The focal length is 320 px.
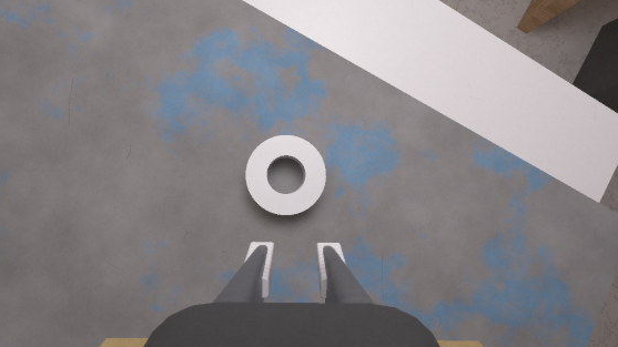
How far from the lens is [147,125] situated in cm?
27.3

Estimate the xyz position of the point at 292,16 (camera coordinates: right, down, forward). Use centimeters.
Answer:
(-1.6, -14.7, 29.5)

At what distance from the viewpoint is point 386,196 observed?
0.958 ft

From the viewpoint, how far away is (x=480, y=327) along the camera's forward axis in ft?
0.968

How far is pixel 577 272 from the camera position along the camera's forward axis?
0.308 meters

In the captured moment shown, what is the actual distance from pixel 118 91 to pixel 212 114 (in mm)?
83

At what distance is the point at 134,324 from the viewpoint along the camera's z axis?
0.264 m

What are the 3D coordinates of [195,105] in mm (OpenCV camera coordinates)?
(-100, -60, 278)

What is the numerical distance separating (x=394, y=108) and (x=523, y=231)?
0.536 ft

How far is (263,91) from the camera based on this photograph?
28.5 cm

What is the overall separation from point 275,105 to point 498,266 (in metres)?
0.248

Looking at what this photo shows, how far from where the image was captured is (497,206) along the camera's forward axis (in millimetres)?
303

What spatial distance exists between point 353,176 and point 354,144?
2.9 centimetres

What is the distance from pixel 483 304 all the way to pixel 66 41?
0.433 m

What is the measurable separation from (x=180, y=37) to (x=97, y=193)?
152 millimetres

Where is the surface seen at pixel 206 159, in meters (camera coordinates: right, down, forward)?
(-0.089, -0.013, 0.277)

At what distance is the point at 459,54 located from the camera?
31.0 cm

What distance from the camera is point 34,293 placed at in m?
0.257
